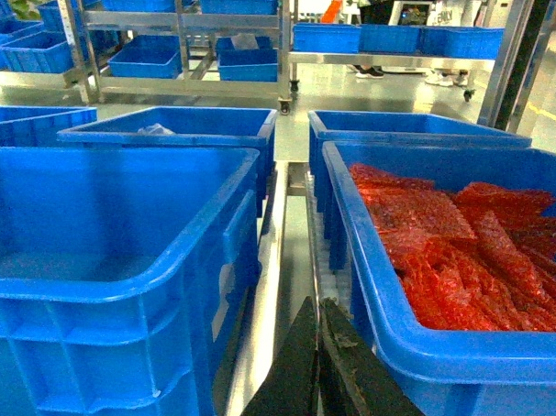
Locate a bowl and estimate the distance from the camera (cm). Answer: I can't tell, because I don't see any bowl.
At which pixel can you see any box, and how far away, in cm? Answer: x=103, y=223, 51.8cm
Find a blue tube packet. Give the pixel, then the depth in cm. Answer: I can't find the blue tube packet in this picture.
